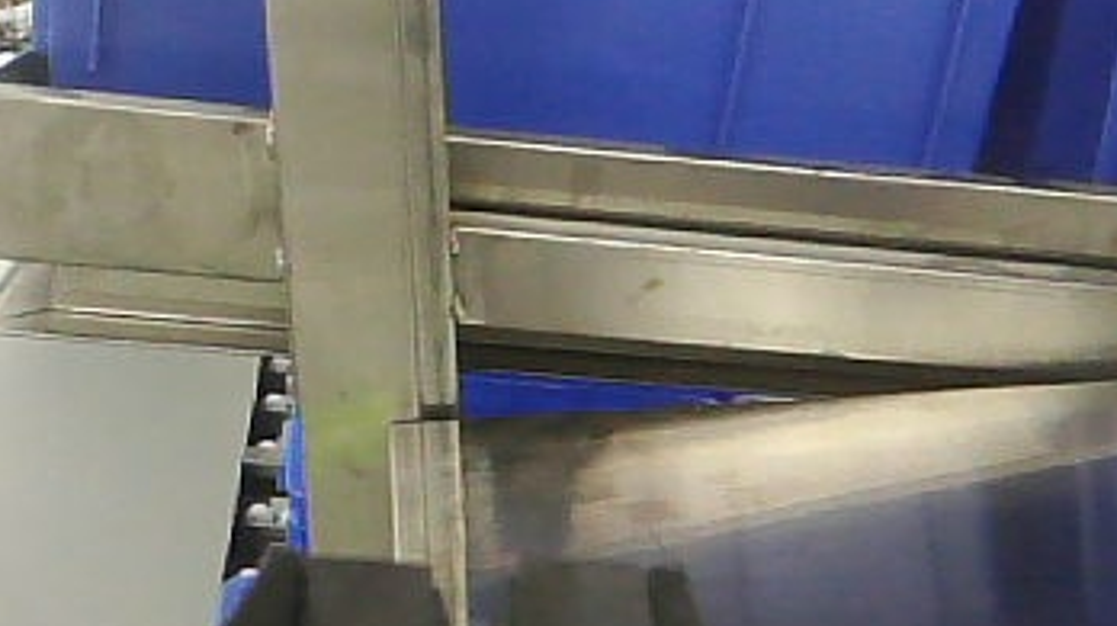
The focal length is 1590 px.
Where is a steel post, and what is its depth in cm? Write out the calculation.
Location: (348, 104)
Opposite edges: (273, 88), (440, 80)
Size in the image = √((440 − 273)² + (88 − 80)²) = 167 px
Actual size ≈ 6.0 cm
Distance from the camera = focal length × actual size ÷ size in the image = 1590 × 6.0 ÷ 167 = 57.1 cm
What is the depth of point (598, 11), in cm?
70.1
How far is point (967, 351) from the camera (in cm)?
63.0
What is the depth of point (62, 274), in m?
0.666
